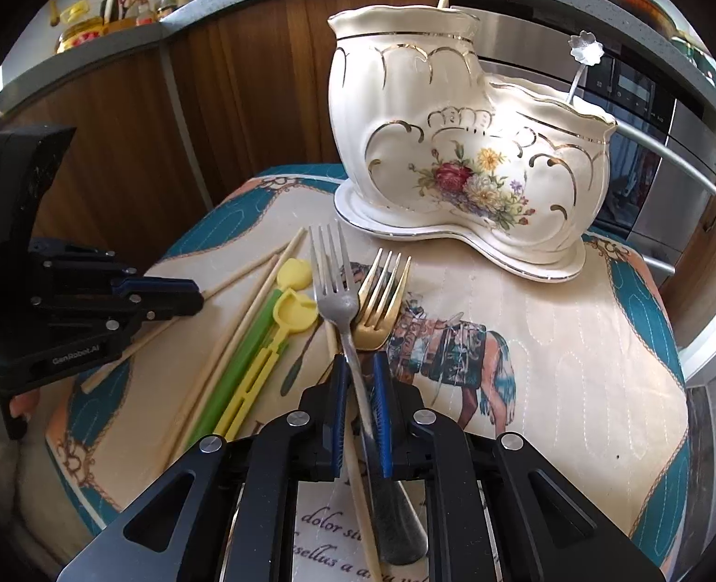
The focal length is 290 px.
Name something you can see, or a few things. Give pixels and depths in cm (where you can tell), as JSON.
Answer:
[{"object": "flower-topped spoon", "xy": [587, 49]}, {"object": "silver fork", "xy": [334, 283], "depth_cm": 16.7}, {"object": "white floral ceramic holder", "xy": [452, 149], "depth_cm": 12.3}, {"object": "small dark utensil", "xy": [296, 363], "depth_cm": 14.0}, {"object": "cloth", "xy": [568, 358], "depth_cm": 12.5}, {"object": "gold fork", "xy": [378, 306], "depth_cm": 15.8}]

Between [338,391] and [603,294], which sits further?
[603,294]

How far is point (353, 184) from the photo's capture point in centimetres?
17.8

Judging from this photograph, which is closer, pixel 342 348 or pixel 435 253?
pixel 342 348

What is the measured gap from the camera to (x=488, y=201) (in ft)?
0.44

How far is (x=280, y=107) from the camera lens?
0.37 metres

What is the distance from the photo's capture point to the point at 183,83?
34.0cm

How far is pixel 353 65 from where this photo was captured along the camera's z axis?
10.7 centimetres

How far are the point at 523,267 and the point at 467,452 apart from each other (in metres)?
0.12

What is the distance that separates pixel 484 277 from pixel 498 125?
95mm

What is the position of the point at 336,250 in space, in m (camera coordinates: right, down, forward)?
(-0.014, -0.027, 0.192)

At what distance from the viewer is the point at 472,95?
0.350 feet

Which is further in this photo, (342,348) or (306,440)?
(342,348)

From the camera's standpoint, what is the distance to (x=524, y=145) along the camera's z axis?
10.1cm

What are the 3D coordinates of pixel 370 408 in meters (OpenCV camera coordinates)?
(0.005, 0.051, 0.118)

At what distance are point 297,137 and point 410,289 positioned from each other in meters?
0.37

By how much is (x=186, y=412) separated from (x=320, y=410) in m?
0.09

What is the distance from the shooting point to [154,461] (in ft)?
0.33
